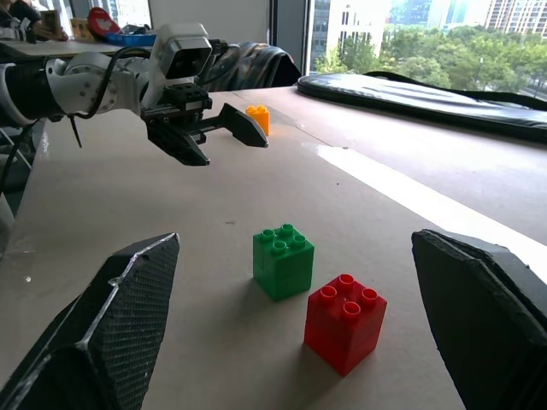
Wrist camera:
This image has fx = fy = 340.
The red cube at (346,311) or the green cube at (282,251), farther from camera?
green cube
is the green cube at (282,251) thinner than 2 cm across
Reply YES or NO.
NO
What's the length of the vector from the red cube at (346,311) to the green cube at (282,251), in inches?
2.5
